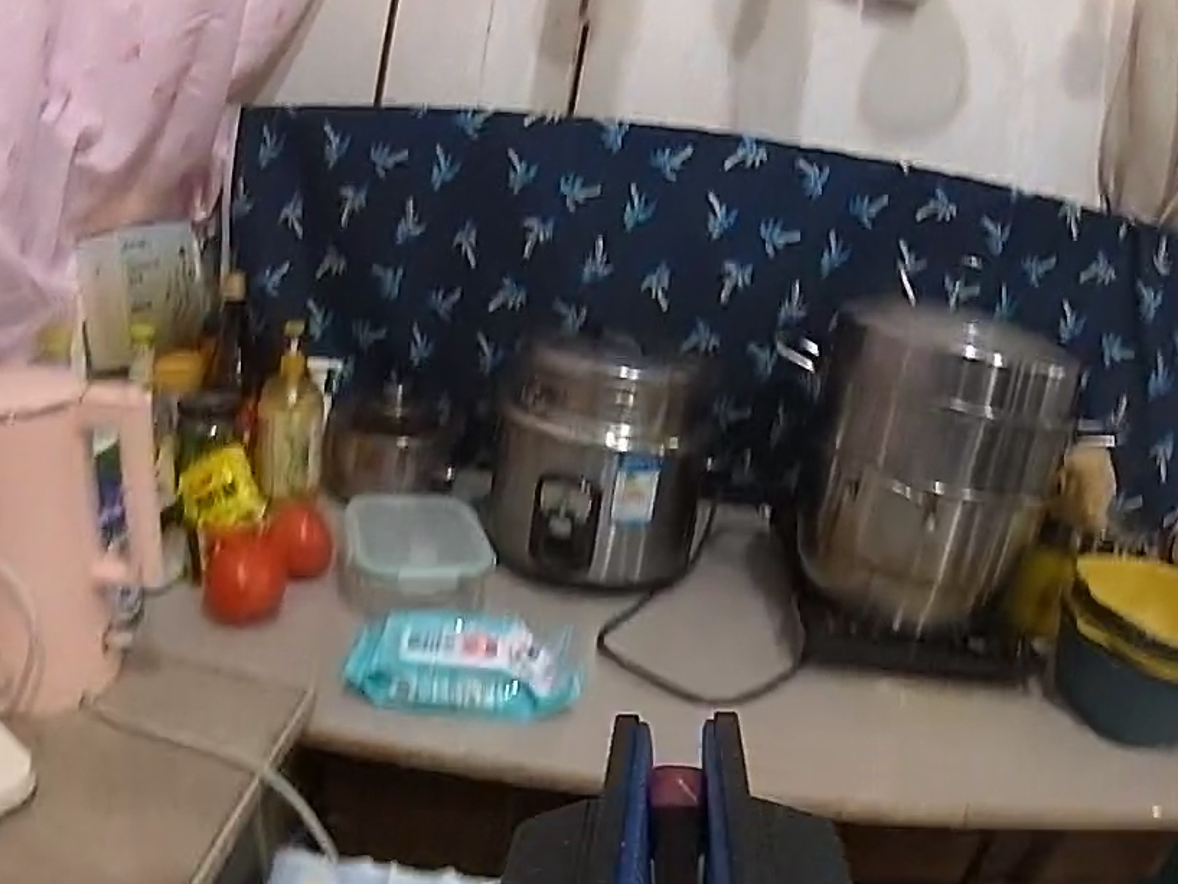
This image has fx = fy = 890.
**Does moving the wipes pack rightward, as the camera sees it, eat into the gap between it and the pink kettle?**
no

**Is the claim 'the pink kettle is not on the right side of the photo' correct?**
yes

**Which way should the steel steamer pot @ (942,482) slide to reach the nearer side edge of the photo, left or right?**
right

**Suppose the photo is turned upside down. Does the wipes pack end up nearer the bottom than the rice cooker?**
no

